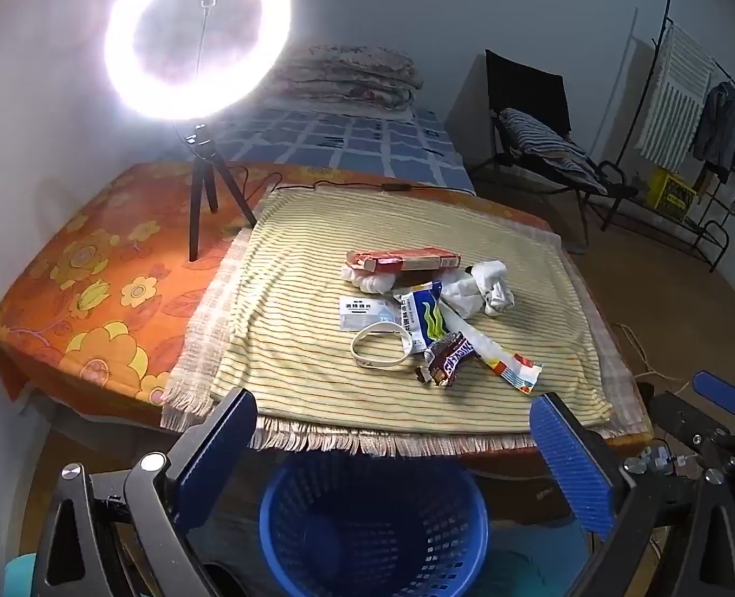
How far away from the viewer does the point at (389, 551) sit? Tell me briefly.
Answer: Somewhere near 45.1 centimetres.
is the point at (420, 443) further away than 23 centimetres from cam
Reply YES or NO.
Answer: YES.
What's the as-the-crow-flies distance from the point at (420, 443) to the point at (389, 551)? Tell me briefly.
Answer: Best guess: 31.1 centimetres.
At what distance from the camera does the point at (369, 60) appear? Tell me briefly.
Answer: Depth: 112.1 centimetres.
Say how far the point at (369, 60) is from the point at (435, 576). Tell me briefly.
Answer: Somewhere around 156.2 centimetres.
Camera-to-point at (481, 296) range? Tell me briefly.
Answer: The depth is 46.4 centimetres.
